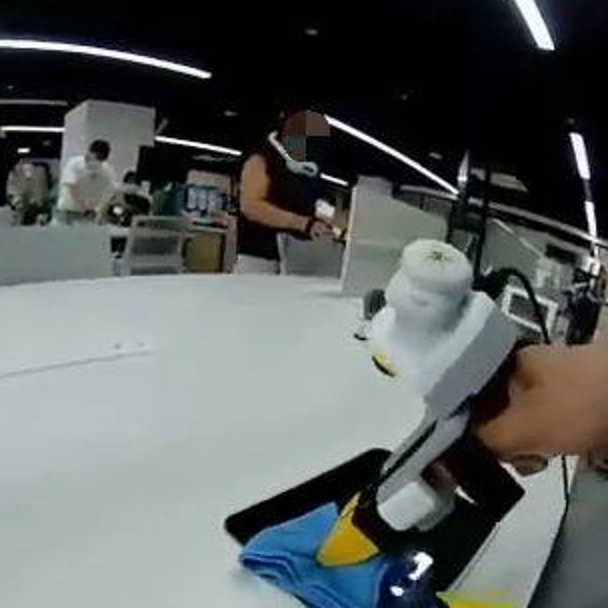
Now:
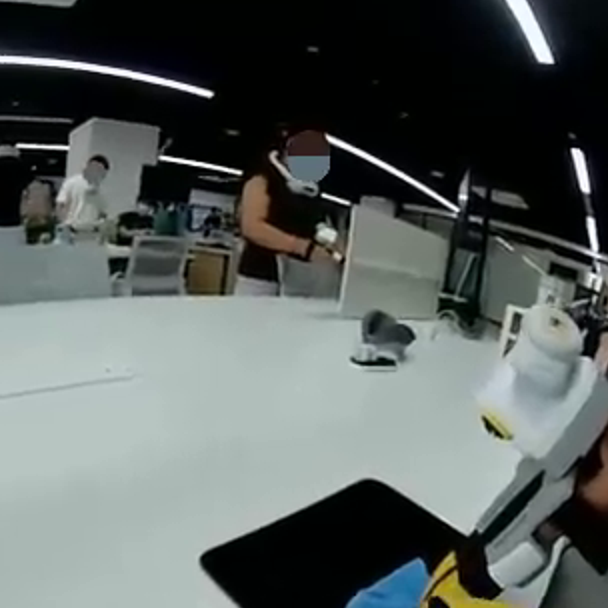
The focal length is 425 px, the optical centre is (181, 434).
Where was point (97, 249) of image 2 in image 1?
[96, 229]
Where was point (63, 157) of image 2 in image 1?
[57, 138]
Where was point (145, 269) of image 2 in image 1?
[143, 248]
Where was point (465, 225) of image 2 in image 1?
[464, 206]
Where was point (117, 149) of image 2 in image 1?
[113, 130]
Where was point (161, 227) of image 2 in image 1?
[157, 207]
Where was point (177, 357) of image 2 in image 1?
[180, 334]
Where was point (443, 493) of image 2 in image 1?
hidden
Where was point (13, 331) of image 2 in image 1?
[14, 311]
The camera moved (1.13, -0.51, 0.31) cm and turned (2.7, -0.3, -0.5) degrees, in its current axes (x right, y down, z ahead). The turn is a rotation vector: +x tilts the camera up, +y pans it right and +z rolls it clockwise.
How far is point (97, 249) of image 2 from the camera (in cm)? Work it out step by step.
In image 1: (96, 229)
Lens distortion: too large to triangulate
Depth by eye: about 122.5 cm
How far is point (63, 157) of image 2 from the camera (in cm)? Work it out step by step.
In image 1: (57, 138)
Lens distortion: too large to triangulate
Depth by eye: about 603.4 cm
